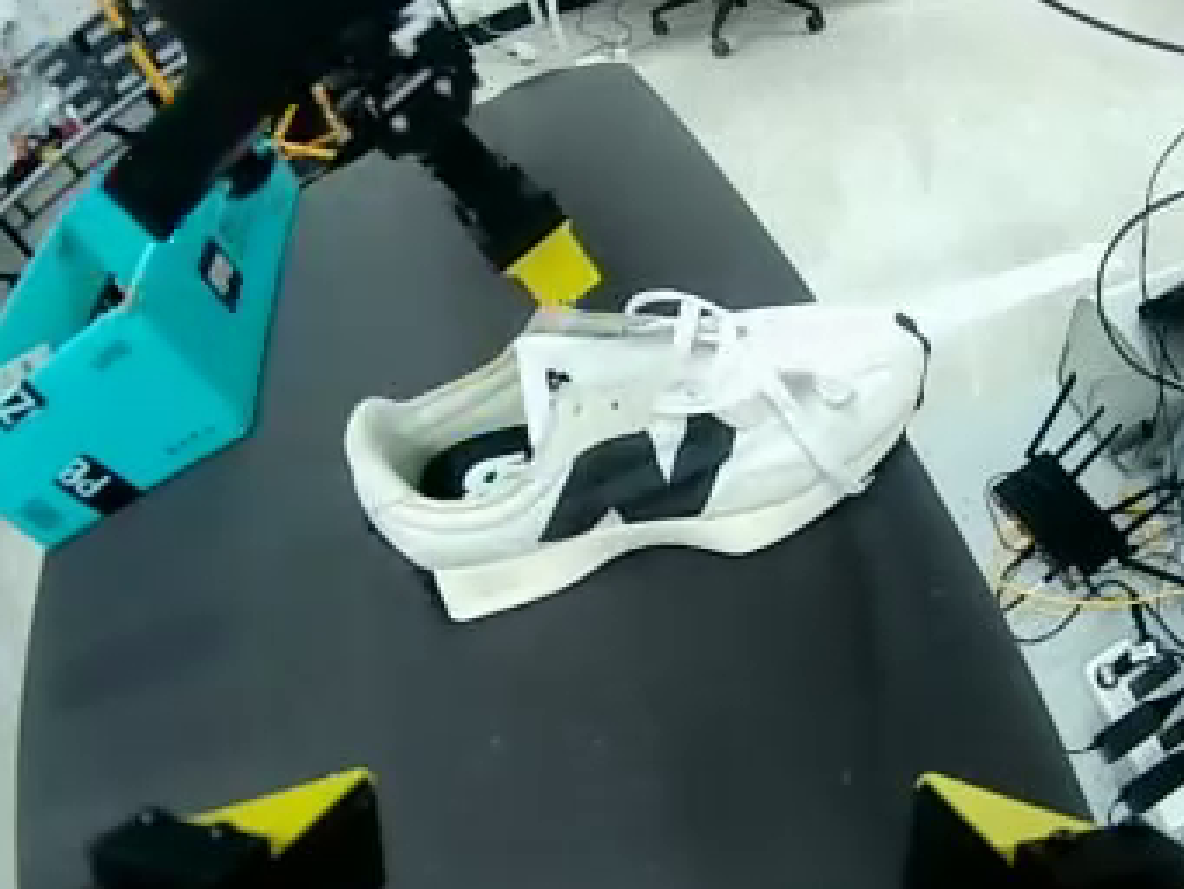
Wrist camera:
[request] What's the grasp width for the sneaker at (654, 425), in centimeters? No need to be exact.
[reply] 12 cm
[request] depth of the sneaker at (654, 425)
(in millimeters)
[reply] 320 mm
